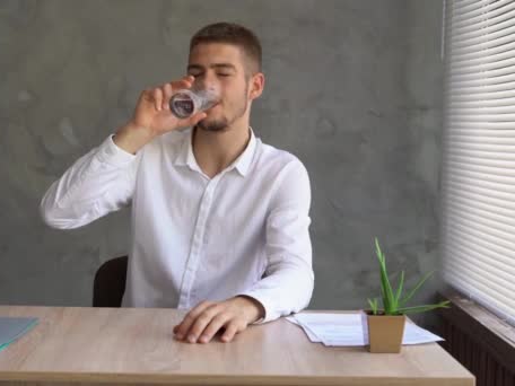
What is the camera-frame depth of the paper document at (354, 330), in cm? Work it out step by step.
Opposite edges: (286, 318), (442, 340)
Actual size parallel to the image plane ≈ 32.6 cm
Size in pixels = √((442 − 286)² + (340 − 318)²) = 158 px
Focal length ≈ 780 px
Depth = focal length × actual size ÷ size in pixels = 780 × 32.6 ÷ 158 = 160.9 cm
